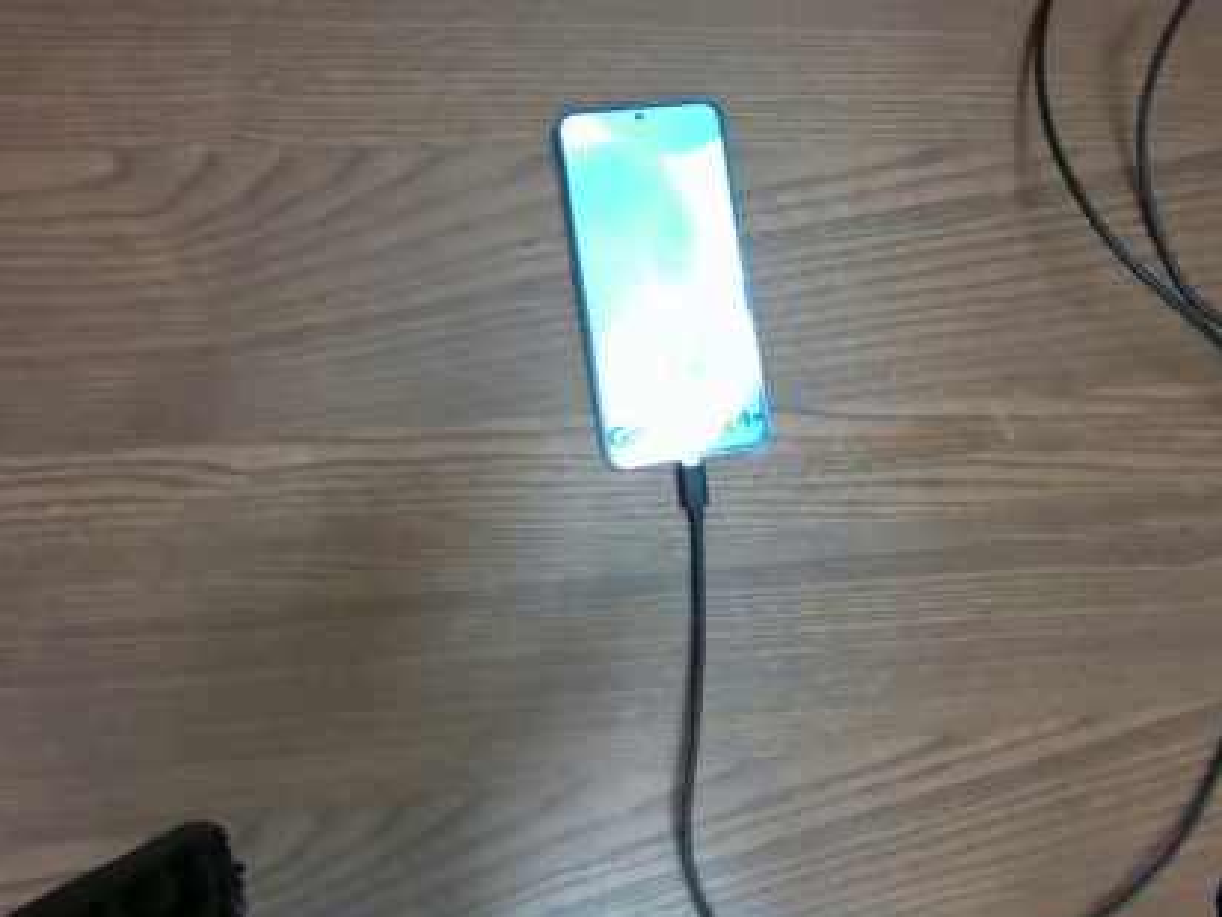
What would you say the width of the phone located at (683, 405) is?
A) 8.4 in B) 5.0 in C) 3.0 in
C) 3.0 in
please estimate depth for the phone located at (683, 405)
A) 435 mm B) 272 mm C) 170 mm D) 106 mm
A) 435 mm
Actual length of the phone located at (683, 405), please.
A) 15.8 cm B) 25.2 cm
A) 15.8 cm
